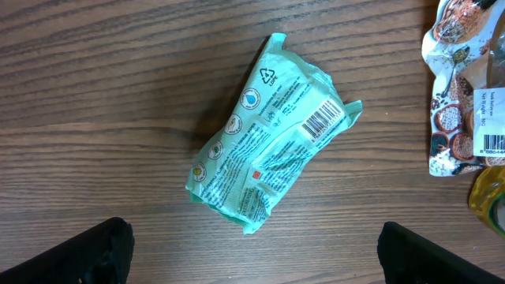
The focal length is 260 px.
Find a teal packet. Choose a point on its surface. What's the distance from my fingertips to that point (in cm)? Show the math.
Where the fingertips would meet: at (250, 233), depth ≈ 9.5 cm
Teal packet: at (292, 114), depth ≈ 16.2 cm
Ahead = object depth - fingertip depth = 16.2 - 9.5 = 6.7 cm
Right of the fingertips ≈ 2.6 cm
Down from the fingertips ≈ -5.1 cm
Distance = √(ahead² + right² + down²) = √(6.7² + 2.6² + (-5.1)²) = 8.8 cm
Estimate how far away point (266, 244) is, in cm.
23.4
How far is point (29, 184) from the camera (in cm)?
20.2
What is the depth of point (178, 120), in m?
0.186
